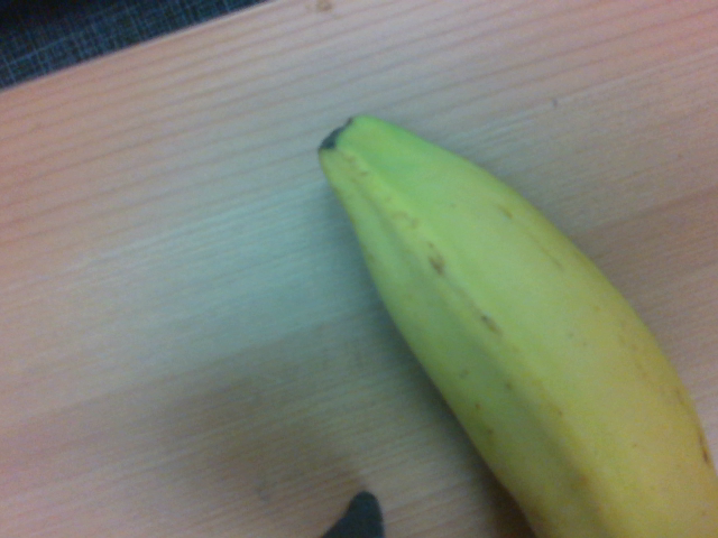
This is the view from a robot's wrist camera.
I want to know how far the spot at pixel <217, 64> is from the camera. Give it in millimetres. Return JSON.
Answer: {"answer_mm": 141}
I want to know how far the spot at pixel <571, 195> is from the camera. Give it in millimetres. Return JSON.
Answer: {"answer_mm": 141}
I want to know how far the spot at pixel <607, 251> is from the camera. Give it in millimetres. Return JSON.
Answer: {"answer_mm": 141}
I want to know how far the spot at pixel <86, 141> is from the camera. Give it in millimetres. Return JSON.
Answer: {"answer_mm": 140}
I want to know how far the spot at pixel <597, 252> is from the camera. Give it in millimetres. Return JSON.
Answer: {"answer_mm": 141}
I want to know how far the spot at pixel <68, 137> is from the camera. Give it in millimetres. Return JSON.
Answer: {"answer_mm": 140}
What's the distance to the spot at pixel <472, 49> from the camera position (millimetres)? Return JSON.
Answer: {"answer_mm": 142}
Report the point-to-point distance between the spot at pixel <607, 251> and the spot at pixel <217, 64>. Give it in millimetres. Return JSON.
Answer: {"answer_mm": 89}
